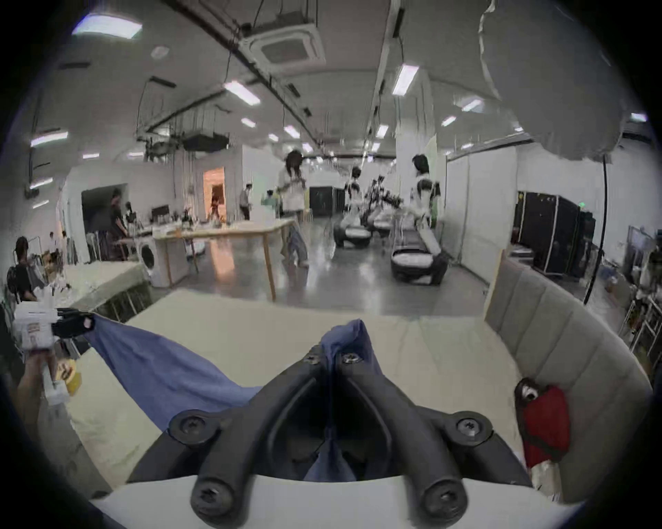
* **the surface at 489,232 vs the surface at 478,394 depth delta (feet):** 5
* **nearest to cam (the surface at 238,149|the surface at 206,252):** surface at 206,252
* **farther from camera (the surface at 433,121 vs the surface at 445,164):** surface at 433,121
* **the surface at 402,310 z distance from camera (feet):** 6
